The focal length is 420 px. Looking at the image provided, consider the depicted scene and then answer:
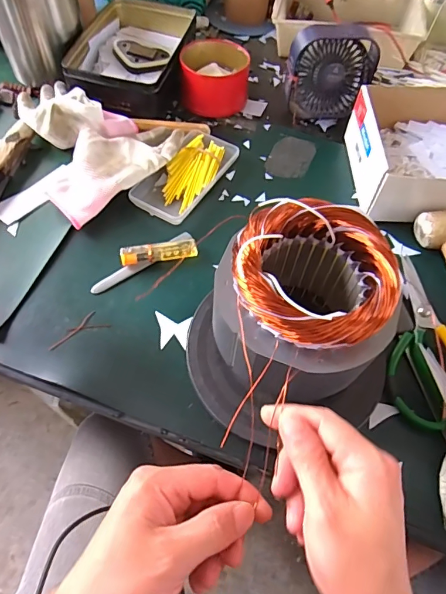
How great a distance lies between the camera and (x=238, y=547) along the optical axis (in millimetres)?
272

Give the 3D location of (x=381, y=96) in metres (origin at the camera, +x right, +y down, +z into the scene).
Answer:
(0.213, -0.270, 0.565)

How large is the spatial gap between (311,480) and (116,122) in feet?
1.68

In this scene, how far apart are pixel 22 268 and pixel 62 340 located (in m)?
0.11

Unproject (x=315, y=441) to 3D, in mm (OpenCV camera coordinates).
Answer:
(59, 91, 270)

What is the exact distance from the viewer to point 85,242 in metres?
0.51

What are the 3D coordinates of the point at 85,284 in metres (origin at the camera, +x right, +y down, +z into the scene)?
(-0.155, -0.014, 0.477)

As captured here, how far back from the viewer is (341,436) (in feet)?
0.88

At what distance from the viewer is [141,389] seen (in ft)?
1.38

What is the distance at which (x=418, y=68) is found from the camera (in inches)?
27.12

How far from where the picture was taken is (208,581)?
0.866ft

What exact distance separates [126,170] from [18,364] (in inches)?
10.16

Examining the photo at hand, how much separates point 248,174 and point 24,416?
0.95 metres

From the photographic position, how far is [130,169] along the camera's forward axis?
1.704 feet

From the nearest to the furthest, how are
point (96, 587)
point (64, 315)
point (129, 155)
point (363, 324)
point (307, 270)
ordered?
point (96, 587) < point (363, 324) < point (307, 270) < point (64, 315) < point (129, 155)

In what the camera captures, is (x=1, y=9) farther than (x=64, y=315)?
Yes

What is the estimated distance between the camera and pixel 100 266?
490 millimetres

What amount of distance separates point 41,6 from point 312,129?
42.0 cm

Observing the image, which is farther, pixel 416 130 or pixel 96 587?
pixel 416 130

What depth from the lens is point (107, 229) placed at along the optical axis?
0.52 m

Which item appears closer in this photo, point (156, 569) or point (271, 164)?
point (156, 569)

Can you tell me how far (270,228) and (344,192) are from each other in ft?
0.89

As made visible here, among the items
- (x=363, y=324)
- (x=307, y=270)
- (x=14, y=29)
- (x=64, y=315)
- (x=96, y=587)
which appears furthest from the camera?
(x=14, y=29)
